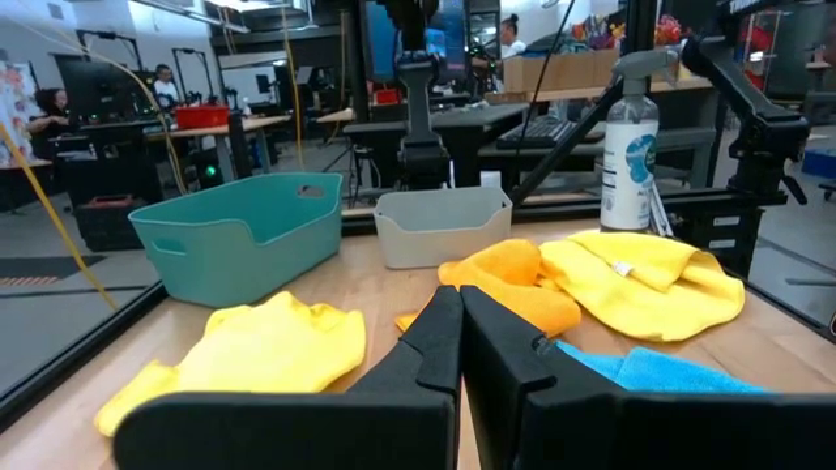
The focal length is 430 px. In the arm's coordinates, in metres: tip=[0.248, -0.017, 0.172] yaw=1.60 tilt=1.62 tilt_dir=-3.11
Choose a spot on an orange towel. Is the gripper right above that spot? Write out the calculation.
Orange towel: pixel (503, 269)
Spot straight below the gripper: below the image
Gap right in the image ≈ 0.068 m
Gap up in the image ≈ 0.336 m
Image right, in the arm's axes = (cos(yaw), sin(yaw)) = (cos(1.60), sin(1.60)) = (-0.029, 1.000)
Image up, in the arm's axes = (-sin(yaw), cos(yaw)) = (-1.000, -0.029)
Move = gap right × image right + gap up × image up = 0.068 × (-0.029, 1.000) + 0.336 × (-1.000, -0.029) = (-0.338, 0.058) m
New position = tip + move = (0.248, -0.017) + (-0.338, 0.058) = (-0.090, 0.041) m
Distance to move = √((-0.338)² + 0.058²) = 0.343 m
Lined up (within 0.02 m)? 0.343 ≥ 0.02, so no
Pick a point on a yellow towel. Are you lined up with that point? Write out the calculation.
Yellow towel: pixel (280, 346)
Spot straight below the gripper: below the image
Gap right in the image ≈ -0.147 m
Gap up in the image ≈ 0.223 m
Image right, in the arm's axes = (cos(yaw), sin(yaw)) = (cos(1.60), sin(1.60)) = (-0.029, 1.000)
Image up, in the arm's axes = (-sin(yaw), cos(yaw)) = (-1.000, -0.029)
Move = gap right × image right + gap up × image up = -0.147 × (-0.029, 1.000) + 0.223 × (-1.000, -0.029) = (-0.219, -0.153) m
New position = tip + move = (0.248, -0.017) + (-0.219, -0.153) = (0.029, -0.170) m
Distance to move = √((-0.219)² + (-0.153)²) = 0.267 m
Lined up (within 0.02 m)? 0.267 ≥ 0.02, so no
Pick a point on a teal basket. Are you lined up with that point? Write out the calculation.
Teal basket: pixel (239, 235)
Spot straight below the gripper: below the image
Gap right in the image ≈ -0.230 m
Gap up in the image ≈ 0.369 m
Image right, in the arm's axes = (cos(yaw), sin(yaw)) = (cos(1.60), sin(1.60)) = (-0.029, 1.000)
Image up, in the arm's axes = (-sin(yaw), cos(yaw)) = (-1.000, -0.029)
Move = gap right × image right + gap up × image up = -0.230 × (-0.029, 1.000) + 0.369 × (-1.000, -0.029) = (-0.362, -0.241) m
New position = tip + move = (0.248, -0.017) + (-0.362, -0.241) = (-0.114, -0.258) m
Distance to move = √((-0.362)² + (-0.241)²) = 0.435 m
Lined up (within 0.02 m)? 0.435 ≥ 0.02, so no
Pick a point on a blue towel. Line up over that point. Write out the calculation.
Blue towel: pixel (648, 371)
Spot straight below the gripper: below the image
Gap right in the image ≈ 0.153 m
Gap up in the image ≈ 0.186 m
Image right, in the arm's axes = (cos(yaw), sin(yaw)) = (cos(1.60), sin(1.60)) = (-0.029, 1.000)
Image up, in the arm's axes = (-sin(yaw), cos(yaw)) = (-1.000, -0.029)
Move = gap right × image right + gap up × image up = 0.153 × (-0.029, 1.000) + 0.186 × (-1.000, -0.029) = (-0.190, 0.148) m
New position = tip + move = (0.248, -0.017) + (-0.190, 0.148) = (0.058, 0.131) m
Distance to move = √((-0.190)² + 0.148²) = 0.241 m
Lined up to begin with (within 0.02 m)? 0.241 ≥ 0.02, so no
